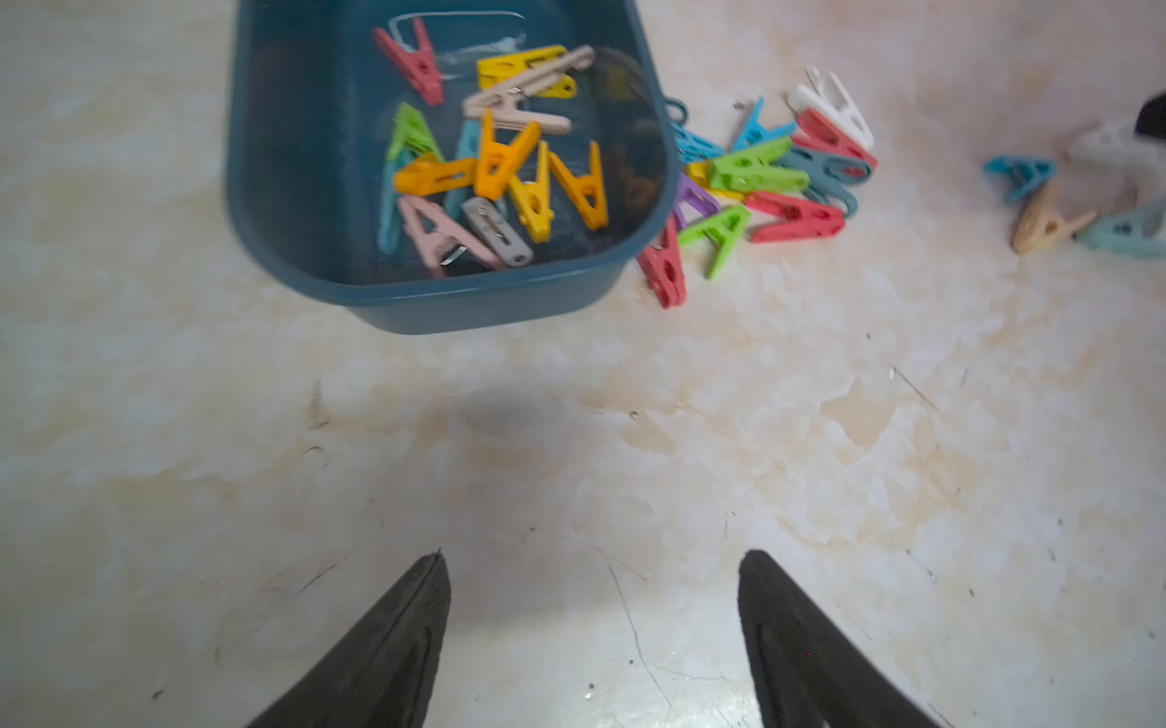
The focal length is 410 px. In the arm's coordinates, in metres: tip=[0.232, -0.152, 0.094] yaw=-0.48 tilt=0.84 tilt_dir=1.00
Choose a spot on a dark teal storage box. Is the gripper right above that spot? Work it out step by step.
Dark teal storage box: at (322, 89)
Where the gripper would land: (565, 554)
Error right in the picture: about -0.130 m
Error up in the picture: about 0.205 m
Picture right, in the arm's axes = (cos(yaw), sin(yaw)) = (cos(-0.48), sin(-0.48)) = (0.887, -0.462)
Picture up, in the arm's axes = (-sin(yaw), cos(yaw)) = (0.462, 0.887)
Move = error right * picture right + error up * picture up = -0.130 * (0.887, -0.462) + 0.205 * (0.462, 0.887) = (-0.021, 0.242) m
Goal = tip + move = (0.232, -0.152) + (-0.021, 0.242) = (0.211, 0.090) m
Length of the move = sqrt((-0.021)^2 + 0.242^2) = 0.243 m
Lined up (within 0.02 m)? 0.243 >= 0.02, so no
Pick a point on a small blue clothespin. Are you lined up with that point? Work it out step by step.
Small blue clothespin: at (1030, 170)
Where the gripper would land: (565, 554)
Error right in the picture: about 0.300 m
Error up in the picture: about 0.212 m
Picture right, in the arm's axes = (cos(yaw), sin(yaw)) = (cos(-0.48), sin(-0.48)) = (0.887, -0.462)
Picture up, in the arm's axes = (-sin(yaw), cos(yaw)) = (0.462, 0.887)
Move = error right * picture right + error up * picture up = 0.300 * (0.887, -0.462) + 0.212 * (0.462, 0.887) = (0.364, 0.049) m
Goal = tip + move = (0.232, -0.152) + (0.364, 0.049) = (0.596, -0.103) m
Length of the move = sqrt(0.364^2 + 0.049^2) = 0.367 m
Lined up (within 0.02 m)? 0.367 >= 0.02, so no
